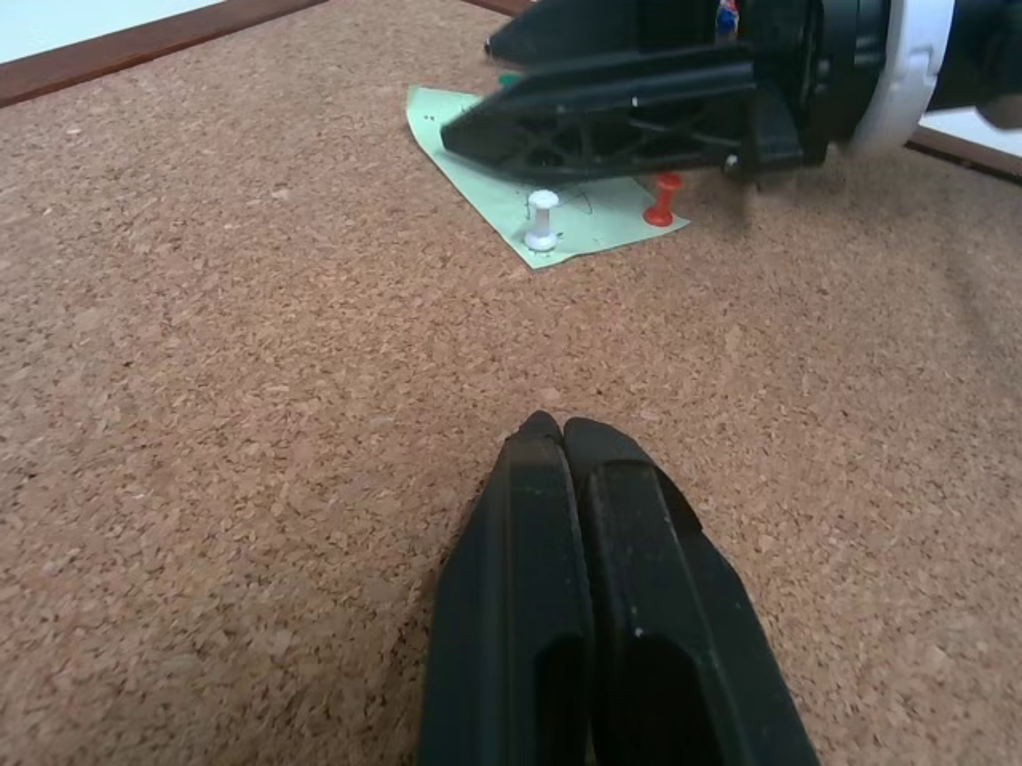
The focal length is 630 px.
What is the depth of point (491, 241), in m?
0.146
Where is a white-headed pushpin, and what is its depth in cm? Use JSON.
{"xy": [540, 238], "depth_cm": 14.7}
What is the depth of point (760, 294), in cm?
14.7
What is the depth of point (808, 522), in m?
0.105
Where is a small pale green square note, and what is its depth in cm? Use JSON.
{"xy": [598, 216], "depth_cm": 15.9}
